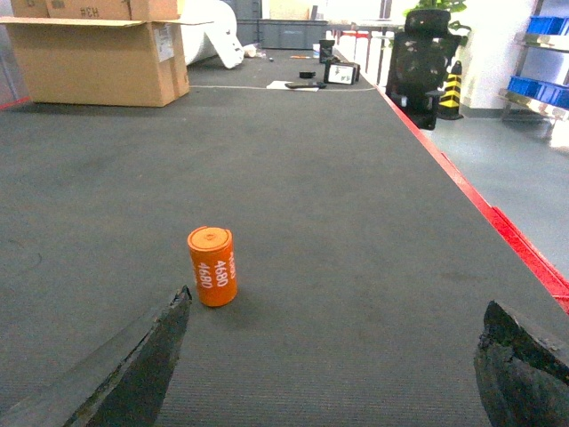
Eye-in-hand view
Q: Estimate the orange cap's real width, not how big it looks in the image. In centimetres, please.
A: 4 cm
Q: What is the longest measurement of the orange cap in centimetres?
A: 9 cm
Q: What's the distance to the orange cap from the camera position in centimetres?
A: 37 cm
